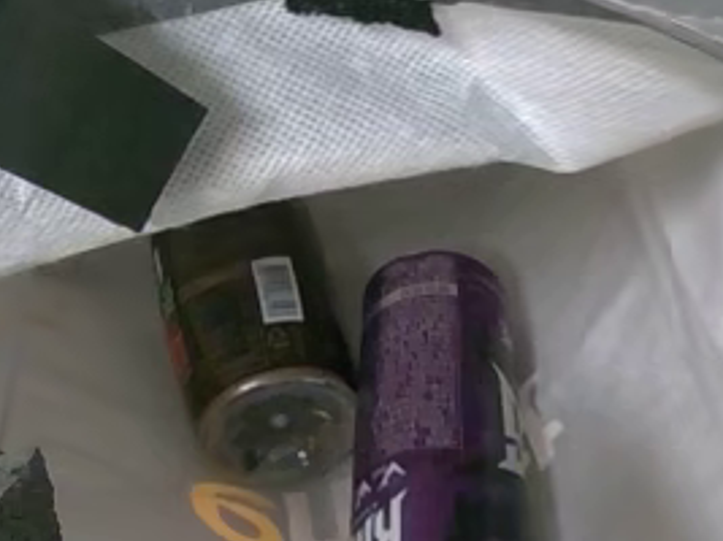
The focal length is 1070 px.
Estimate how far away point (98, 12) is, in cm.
17.1
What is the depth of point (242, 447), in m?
0.385
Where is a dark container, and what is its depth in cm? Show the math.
Position in the image: (250, 331)
Endpoints: (176, 372), (337, 324)
Apparent span = √((337 - 176)² + (372 - 324)²) = 168 px
Real span ≈ 6.1 cm
Distance = focal length × real span / apparent span = 1070 × 6.1 / 168 = 38.9 cm
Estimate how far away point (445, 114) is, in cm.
18.9
